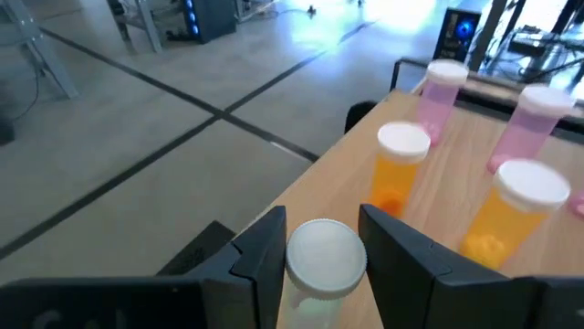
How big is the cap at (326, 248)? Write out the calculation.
Actual size ~ 2.6 cm
Edges: (324, 299), (328, 220)
Apparent size = sqrt((328 - 324)**2 + (299 - 220)**2) = 79 px
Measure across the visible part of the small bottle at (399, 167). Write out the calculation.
Actual size ~ 2.3 cm
Edges: (377, 158), (415, 174)
Apparent size = sqrt((415 - 377)**2 + (174 - 158)**2) = 41 px
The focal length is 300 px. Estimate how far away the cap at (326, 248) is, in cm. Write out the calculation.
Depth = focal length * actual size / apparent size = 300 * 2.6 / 79 = 9.9 cm
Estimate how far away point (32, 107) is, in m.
2.150
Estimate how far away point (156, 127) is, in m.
1.910
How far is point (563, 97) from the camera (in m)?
0.174
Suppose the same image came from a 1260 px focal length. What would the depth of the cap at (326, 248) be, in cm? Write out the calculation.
Depth = focal length * actual size / apparent size = 1260 * 2.6 / 79 = 41.5 cm
